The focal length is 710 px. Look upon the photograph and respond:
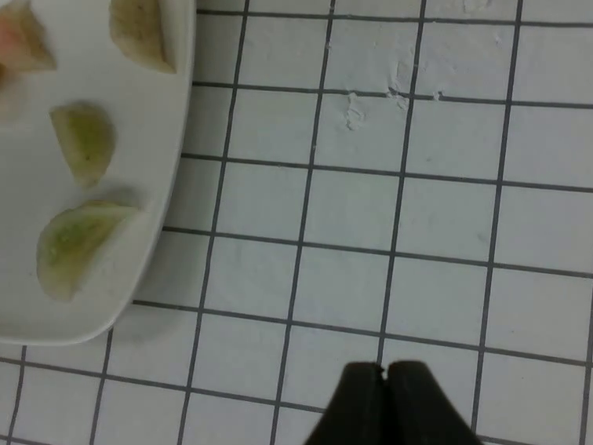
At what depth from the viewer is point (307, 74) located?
1.216ft

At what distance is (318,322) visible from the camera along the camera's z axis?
34.9 cm

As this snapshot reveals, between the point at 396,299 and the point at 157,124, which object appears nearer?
the point at 396,299

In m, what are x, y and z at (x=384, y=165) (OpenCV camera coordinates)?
(0.044, -0.028, 0.351)

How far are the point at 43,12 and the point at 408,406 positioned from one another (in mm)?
387

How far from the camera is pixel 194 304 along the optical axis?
0.371 meters

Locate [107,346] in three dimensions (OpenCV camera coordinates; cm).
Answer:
(-9.8, 6.5, 38.1)

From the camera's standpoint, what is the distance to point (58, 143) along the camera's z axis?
404 mm

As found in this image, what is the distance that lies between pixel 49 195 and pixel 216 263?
0.104 meters

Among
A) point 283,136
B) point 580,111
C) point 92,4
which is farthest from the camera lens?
point 92,4

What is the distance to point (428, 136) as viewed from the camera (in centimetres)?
34.7

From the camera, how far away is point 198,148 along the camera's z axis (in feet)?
1.257

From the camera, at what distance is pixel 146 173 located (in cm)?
38.3

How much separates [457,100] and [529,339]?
0.395 ft

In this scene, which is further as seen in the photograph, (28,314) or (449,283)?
(28,314)

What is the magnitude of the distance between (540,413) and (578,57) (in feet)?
0.550

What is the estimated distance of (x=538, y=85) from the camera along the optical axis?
1.097 ft

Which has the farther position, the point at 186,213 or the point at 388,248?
the point at 186,213

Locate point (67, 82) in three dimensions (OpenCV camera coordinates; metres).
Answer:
(-0.126, -0.077, 0.408)

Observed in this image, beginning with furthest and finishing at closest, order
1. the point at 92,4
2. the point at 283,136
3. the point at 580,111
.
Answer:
the point at 92,4 > the point at 283,136 > the point at 580,111

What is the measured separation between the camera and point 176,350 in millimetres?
369

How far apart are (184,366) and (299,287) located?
7.2 cm

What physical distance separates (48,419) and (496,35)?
0.991 ft
